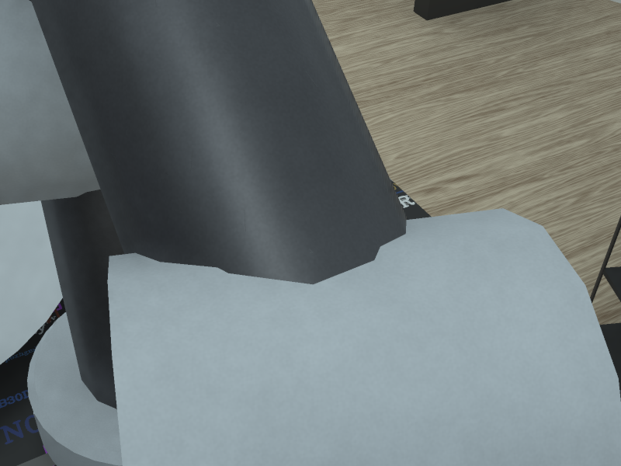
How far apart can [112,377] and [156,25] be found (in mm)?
216

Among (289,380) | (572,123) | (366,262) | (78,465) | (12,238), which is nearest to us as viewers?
(289,380)

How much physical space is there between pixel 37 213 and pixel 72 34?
1.130 ft

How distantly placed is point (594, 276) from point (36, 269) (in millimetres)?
1580

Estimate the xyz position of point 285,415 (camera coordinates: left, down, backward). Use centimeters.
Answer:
(0.5, 3.5, -15.3)

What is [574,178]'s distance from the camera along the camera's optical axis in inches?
83.39

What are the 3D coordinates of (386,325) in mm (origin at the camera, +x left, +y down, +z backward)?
(-16, 19, -163)

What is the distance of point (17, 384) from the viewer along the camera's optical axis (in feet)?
1.398

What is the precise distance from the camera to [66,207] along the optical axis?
299 millimetres

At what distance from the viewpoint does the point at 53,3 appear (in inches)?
7.72

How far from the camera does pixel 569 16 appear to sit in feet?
9.496

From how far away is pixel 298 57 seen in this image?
0.619ft

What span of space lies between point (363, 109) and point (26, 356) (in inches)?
77.72

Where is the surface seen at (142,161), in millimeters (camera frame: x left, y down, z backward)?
(39, -16, -182)

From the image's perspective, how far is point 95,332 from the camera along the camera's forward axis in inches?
13.49

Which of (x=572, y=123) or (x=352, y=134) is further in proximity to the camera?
(x=572, y=123)

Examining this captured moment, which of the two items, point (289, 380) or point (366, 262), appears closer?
point (289, 380)

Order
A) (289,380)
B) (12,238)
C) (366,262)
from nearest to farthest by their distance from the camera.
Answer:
(289,380)
(366,262)
(12,238)

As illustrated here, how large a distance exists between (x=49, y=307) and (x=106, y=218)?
6.47 inches

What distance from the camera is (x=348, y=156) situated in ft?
0.612

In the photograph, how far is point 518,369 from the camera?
163 millimetres

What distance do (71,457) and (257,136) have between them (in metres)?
0.247
